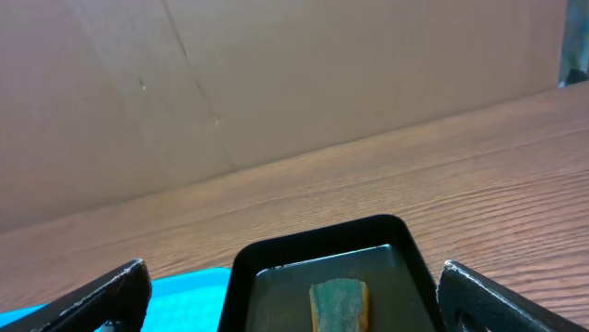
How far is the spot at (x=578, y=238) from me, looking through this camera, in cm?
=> 28.4 centimetres
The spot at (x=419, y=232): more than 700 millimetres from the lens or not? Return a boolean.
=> false
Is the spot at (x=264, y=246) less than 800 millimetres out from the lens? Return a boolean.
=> true
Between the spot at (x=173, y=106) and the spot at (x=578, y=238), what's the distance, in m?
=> 0.624 metres
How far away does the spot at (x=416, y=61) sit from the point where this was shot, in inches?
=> 22.2 inches
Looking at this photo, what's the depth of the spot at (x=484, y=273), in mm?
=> 279 millimetres
